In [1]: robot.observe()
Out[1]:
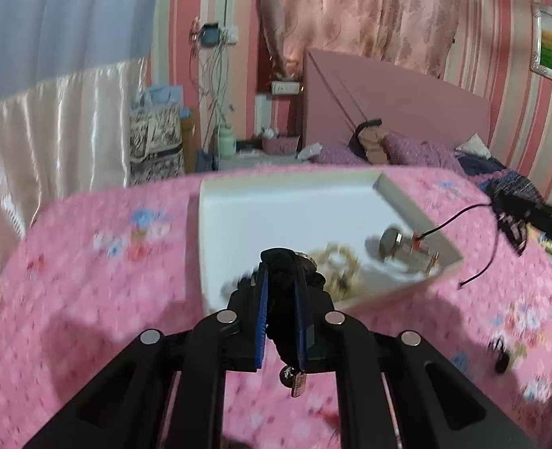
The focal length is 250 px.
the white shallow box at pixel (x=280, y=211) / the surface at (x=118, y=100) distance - 0.56 metres
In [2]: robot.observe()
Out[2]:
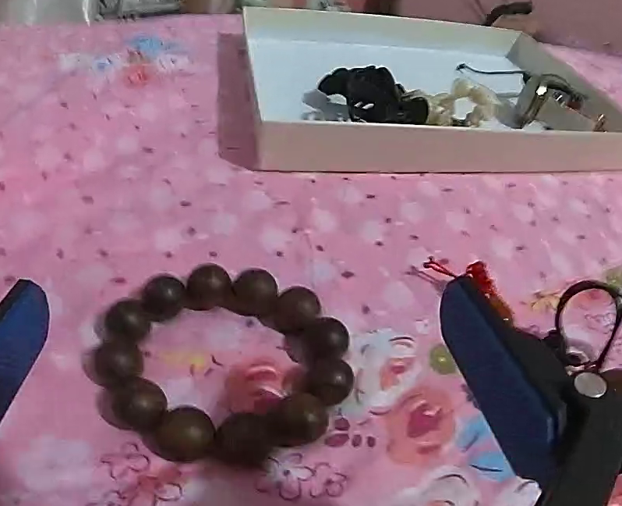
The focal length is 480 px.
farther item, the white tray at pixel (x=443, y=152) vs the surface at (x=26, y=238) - the white tray at pixel (x=443, y=152)
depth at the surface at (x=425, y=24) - 0.46 metres
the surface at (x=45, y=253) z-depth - 0.21 metres
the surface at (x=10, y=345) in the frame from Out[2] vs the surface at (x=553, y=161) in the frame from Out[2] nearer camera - the surface at (x=10, y=345) in the frame from Out[2]
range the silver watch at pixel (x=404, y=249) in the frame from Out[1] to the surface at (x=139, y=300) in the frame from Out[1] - 0.31 metres
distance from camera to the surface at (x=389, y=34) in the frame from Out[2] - 0.46 metres
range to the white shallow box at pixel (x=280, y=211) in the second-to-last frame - 0.37 metres
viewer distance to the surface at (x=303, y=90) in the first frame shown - 1.14 metres
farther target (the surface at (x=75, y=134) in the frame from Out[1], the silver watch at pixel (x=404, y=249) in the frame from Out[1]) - the surface at (x=75, y=134) in the frame from Out[1]
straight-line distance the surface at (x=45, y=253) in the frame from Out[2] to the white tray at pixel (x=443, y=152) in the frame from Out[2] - 0.23 metres
